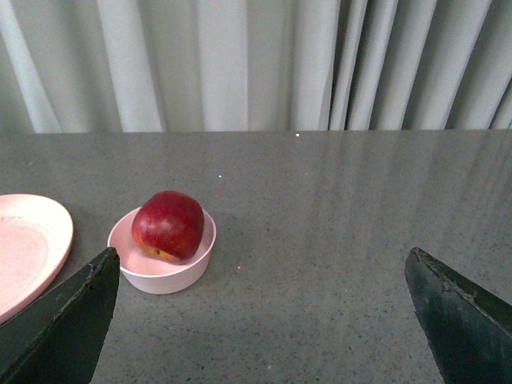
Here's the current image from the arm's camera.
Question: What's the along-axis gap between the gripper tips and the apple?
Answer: 215 mm

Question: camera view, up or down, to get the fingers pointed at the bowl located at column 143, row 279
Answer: down

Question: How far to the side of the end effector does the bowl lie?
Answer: left: 99 mm

